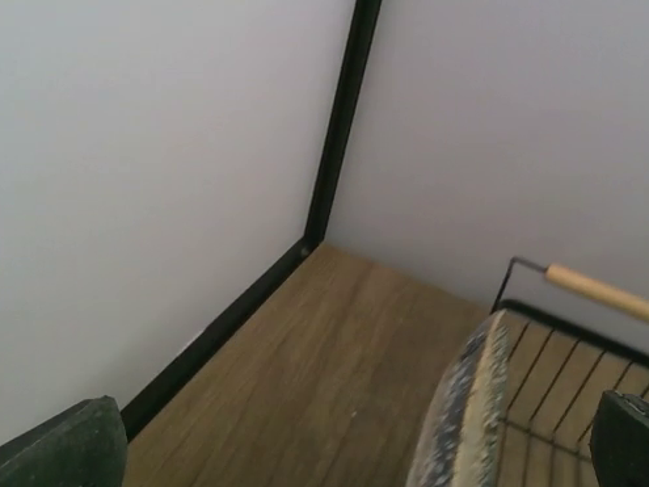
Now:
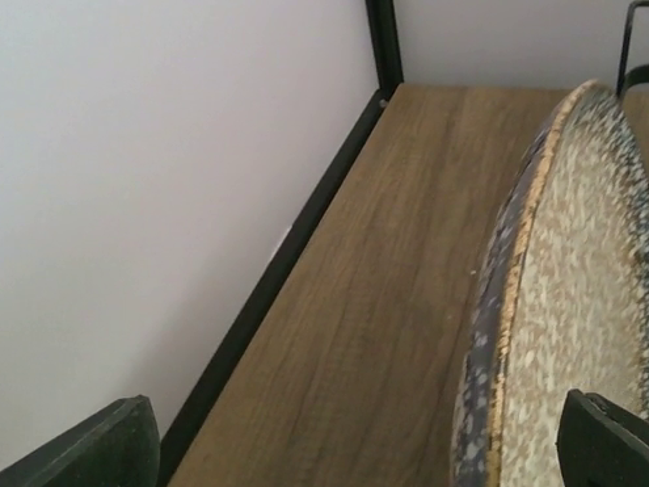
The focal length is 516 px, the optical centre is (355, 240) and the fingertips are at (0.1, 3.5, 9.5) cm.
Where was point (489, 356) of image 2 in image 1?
[456, 434]
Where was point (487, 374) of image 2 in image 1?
[454, 443]
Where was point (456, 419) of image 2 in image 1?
[425, 470]
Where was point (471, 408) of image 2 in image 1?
[441, 460]
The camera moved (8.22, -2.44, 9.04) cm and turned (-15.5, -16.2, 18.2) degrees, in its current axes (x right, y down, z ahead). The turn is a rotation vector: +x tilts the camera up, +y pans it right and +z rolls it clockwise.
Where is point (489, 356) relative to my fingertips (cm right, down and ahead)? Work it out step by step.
In image 1: (456, 434)
Lens distortion: small
Without the rotation = (456, 434) rotated by (15.5, 16.2, -18.2) degrees = (648, 234)
Parallax in x = 648 - 489 = 159 px
Pixels from centre = 648 - 355 = 293 px
Depth = (focal length * move right - pixels from centre * move ahead) / parallax = (516 * 8.22 - 293 * 9.04) / 159 = (4241.52 - 2648.72) / 159 = 1592.8 / 159 = 10.0 cm
Right of the camera = (x - centre x) * depth / focal length = (489 - 355) * 10.0 / 516 = 2.6 cm
Down from the camera = (y - centre y) * depth / focal length = (356 - 240) * 10.0 / 516 = 2.2 cm
From the fingertips = (right, down, depth) - fingertips = (2.6, 2.2, 10.0) - (0.1, 3.5, 9.5) = (2.5, -1.3, 0.5) cm
Is that point where the fingertips would close? maybe
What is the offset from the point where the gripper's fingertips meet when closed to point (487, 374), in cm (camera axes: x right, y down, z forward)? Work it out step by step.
In image 1: (454, 443)
Lens distortion: small
Without the rotation = (454, 443) rotated by (15.5, 16.2, -18.2) degrees = (647, 243)
Parallax in x = 647 - 487 = 160 px
Pixels from centre = 647 - 355 = 292 px
Depth = (focal length * move right - pixels from centre * move ahead) / parallax = (516 * 8.22 - 292 * 9.04) / 160 = (4241.52 - 2639.68) / 160 = 1601.84 / 160 = 10.0 cm
Right of the camera = (x - centre x) * depth / focal length = (487 - 355) * 10.0 / 516 = 2.6 cm
Down from the camera = (y - centre y) * depth / focal length = (374 - 240) * 10.0 / 516 = 2.6 cm
From the fingertips = (right, down, depth) - fingertips = (2.6, 2.6, 10.0) - (0.1, 3.5, 9.5) = (2.5, -0.9, 0.5) cm
Is that point where the fingertips would close? maybe
